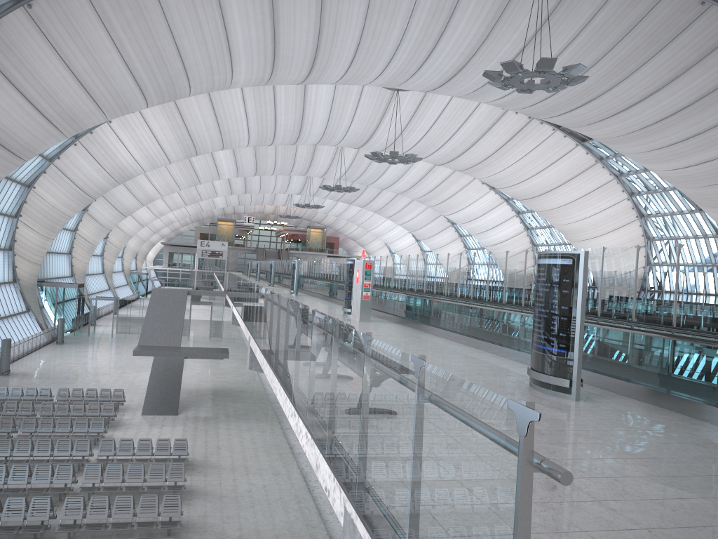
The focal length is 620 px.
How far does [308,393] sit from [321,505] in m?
12.8

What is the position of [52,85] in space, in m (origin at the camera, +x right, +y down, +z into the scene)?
(-12.46, -7.50, 25.32)

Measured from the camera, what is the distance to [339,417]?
4361mm

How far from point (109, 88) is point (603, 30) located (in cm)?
2225

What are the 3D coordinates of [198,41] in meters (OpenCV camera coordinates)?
(-6.82, -9.64, 26.35)

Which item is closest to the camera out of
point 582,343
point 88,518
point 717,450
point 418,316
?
point 717,450

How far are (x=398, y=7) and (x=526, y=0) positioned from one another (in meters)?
5.53

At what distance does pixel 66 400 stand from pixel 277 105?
82.9 feet

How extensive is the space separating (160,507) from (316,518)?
4068mm

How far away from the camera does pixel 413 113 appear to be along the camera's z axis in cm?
4570

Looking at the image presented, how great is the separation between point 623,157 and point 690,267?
40244mm

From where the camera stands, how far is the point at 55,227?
147 feet

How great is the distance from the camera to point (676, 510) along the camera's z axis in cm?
410

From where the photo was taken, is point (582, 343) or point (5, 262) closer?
point (582, 343)

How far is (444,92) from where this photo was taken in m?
35.8

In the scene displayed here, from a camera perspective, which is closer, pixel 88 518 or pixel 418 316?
pixel 88 518

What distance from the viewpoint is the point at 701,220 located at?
45.6 metres

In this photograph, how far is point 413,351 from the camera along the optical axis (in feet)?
38.6

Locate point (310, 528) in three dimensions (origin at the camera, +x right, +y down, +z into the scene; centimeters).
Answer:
(-119, 642, 1546)

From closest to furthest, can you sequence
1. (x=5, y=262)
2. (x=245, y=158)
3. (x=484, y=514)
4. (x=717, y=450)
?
(x=484, y=514) → (x=717, y=450) → (x=5, y=262) → (x=245, y=158)

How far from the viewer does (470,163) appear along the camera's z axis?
52.0 m

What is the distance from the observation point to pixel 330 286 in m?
29.4

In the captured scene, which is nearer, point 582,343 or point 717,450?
point 717,450
